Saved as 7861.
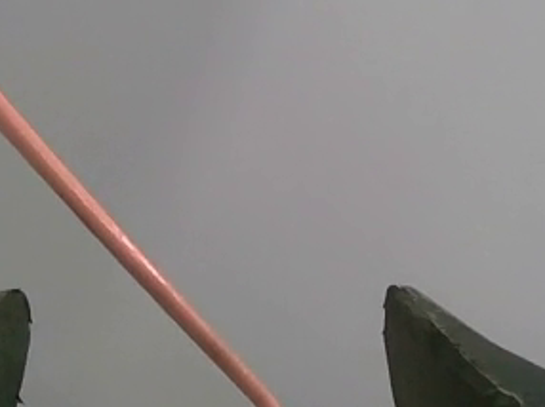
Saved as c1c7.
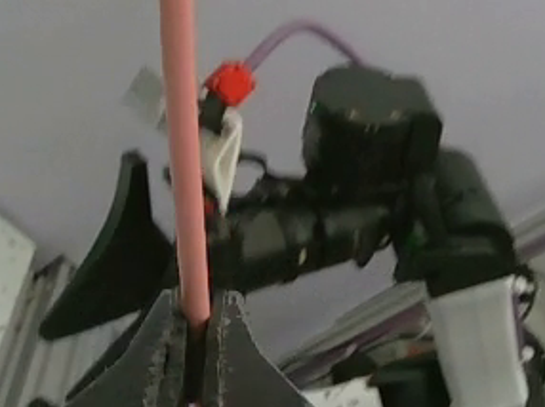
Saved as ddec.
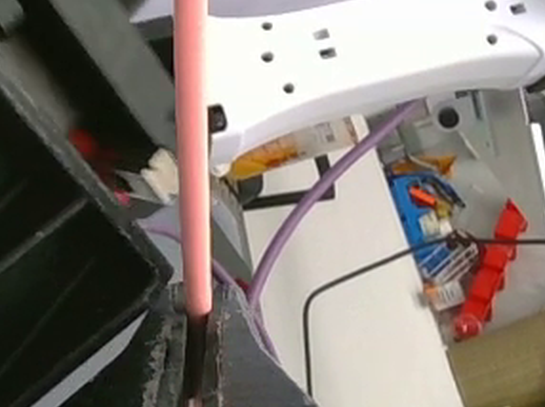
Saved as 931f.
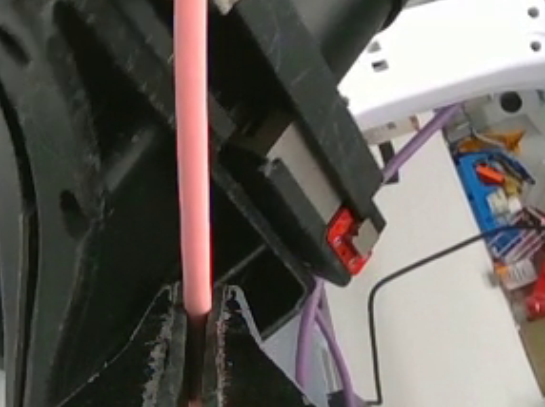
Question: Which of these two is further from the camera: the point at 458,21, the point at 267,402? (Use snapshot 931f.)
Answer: The point at 458,21

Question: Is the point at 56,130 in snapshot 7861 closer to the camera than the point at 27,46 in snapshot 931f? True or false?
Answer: False

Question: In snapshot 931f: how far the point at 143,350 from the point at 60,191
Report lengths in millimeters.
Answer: 39 mm

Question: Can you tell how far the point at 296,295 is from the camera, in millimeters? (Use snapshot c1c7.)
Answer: 926 mm

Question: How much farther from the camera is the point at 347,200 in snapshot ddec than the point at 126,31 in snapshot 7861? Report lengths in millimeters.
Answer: 2075 mm

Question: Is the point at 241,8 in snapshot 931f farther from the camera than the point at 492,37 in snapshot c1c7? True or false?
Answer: False

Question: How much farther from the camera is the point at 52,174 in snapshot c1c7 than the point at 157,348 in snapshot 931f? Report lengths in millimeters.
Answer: 711 mm

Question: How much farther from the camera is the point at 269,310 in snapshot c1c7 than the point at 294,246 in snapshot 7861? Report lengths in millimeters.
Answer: 245 mm

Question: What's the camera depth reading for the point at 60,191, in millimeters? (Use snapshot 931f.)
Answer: 132 mm

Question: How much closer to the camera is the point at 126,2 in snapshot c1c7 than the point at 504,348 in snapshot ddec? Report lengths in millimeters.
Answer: 1552 mm

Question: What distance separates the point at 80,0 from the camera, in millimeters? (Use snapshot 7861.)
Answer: 571 mm

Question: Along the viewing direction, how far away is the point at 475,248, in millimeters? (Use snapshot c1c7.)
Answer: 436 mm

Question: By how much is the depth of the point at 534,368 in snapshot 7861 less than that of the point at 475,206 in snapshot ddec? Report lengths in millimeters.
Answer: 2637 mm

